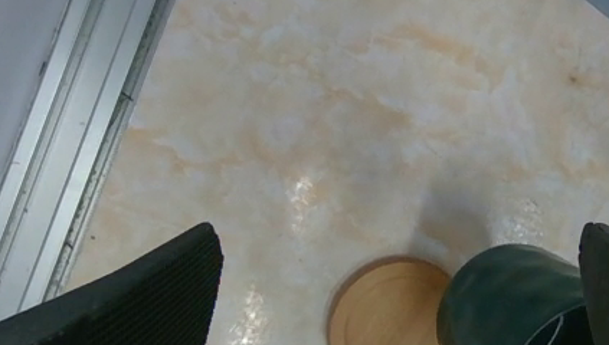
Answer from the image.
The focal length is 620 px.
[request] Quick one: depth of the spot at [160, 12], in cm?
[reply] It's 36.0 centimetres away.
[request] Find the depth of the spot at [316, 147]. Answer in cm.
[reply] The depth is 37.1 centimetres.
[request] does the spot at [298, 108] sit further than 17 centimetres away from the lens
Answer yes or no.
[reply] Yes.
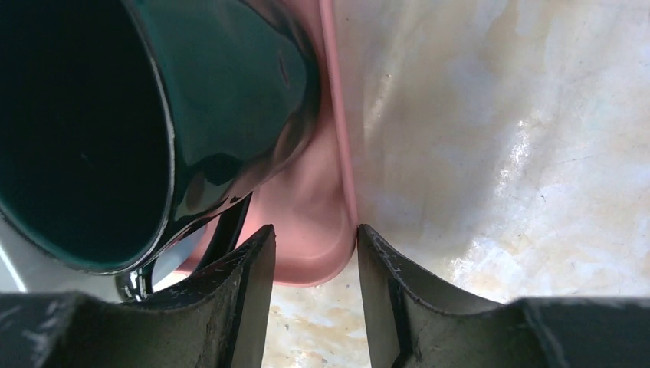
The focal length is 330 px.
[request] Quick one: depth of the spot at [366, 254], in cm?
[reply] It's 12.0 centimetres away.
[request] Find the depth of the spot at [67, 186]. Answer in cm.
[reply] The depth is 10.1 centimetres.
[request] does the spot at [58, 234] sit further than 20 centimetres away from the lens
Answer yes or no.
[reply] No.
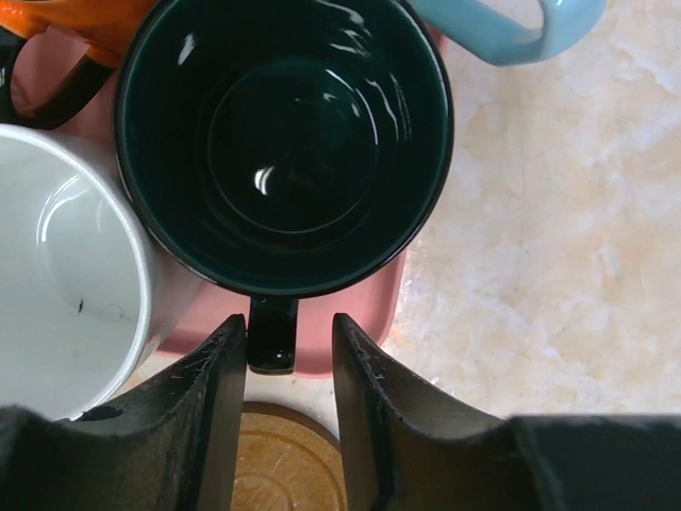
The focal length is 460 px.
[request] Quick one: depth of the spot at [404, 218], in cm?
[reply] It's 13.2 centimetres away.
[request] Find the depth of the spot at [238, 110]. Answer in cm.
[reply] The depth is 14.9 centimetres.
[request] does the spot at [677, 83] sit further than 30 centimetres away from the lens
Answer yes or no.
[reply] No.
